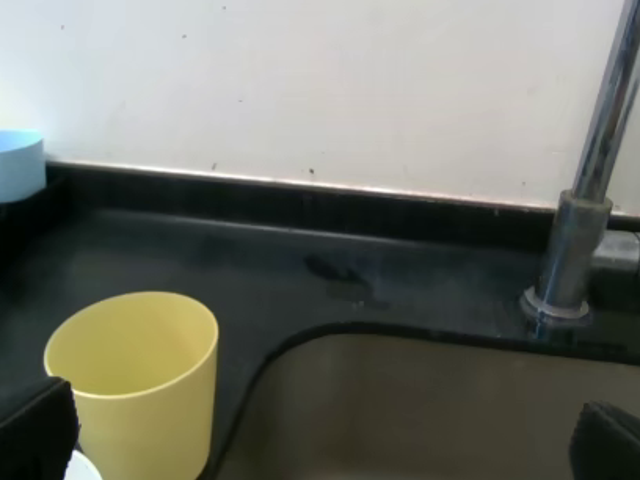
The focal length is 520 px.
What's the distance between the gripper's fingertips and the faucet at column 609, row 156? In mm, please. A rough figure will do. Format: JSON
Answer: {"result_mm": 341}
